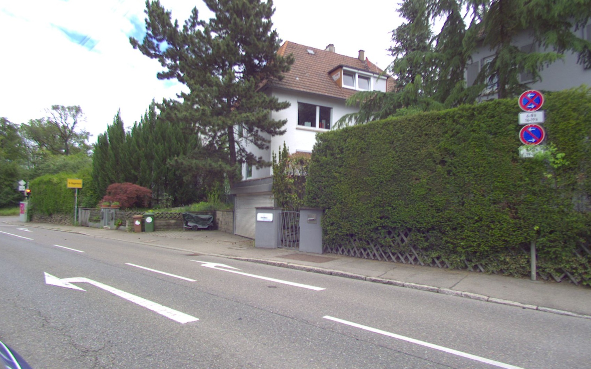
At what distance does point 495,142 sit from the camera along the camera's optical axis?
7170mm

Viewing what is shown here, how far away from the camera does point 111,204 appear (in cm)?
2260

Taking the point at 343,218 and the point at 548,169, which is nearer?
the point at 548,169

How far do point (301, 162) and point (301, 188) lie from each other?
35.5 inches

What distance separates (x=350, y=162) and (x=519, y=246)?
4259 mm

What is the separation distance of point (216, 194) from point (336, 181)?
17586mm

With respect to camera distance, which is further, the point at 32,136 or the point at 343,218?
the point at 32,136

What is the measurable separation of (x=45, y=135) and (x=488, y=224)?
9531 centimetres

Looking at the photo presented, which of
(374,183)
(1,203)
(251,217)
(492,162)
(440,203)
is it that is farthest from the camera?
(1,203)

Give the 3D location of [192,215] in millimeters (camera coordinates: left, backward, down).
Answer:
(5873, -19555, 1728)

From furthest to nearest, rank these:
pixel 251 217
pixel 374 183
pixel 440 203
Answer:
pixel 251 217 > pixel 374 183 > pixel 440 203

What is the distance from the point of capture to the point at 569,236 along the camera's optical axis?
6388 millimetres

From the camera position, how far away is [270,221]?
11805 millimetres

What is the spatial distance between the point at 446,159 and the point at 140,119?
23667 mm

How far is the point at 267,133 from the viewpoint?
19.0 m

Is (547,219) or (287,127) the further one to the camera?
(287,127)

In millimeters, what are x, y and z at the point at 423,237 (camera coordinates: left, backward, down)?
(-3027, -8232, 1222)

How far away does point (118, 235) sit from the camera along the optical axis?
1791 cm

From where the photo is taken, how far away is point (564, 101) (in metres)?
6.66

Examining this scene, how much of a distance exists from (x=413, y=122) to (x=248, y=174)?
49.0 feet

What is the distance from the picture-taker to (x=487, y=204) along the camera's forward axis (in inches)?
284

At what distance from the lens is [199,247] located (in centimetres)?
1262

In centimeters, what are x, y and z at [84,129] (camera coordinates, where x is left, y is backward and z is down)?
(4849, -7895, -1231)
